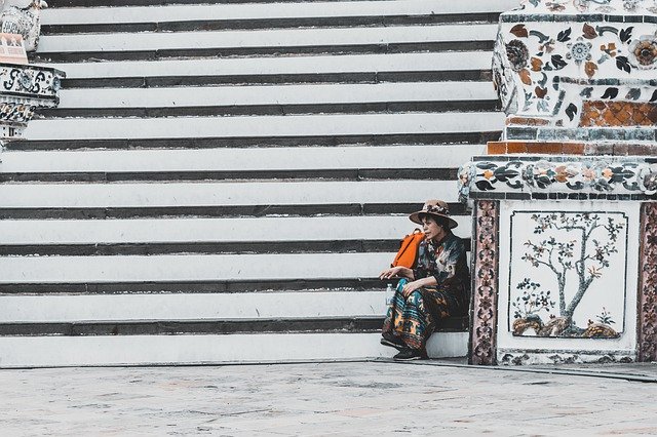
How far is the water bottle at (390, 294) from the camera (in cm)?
1355.3
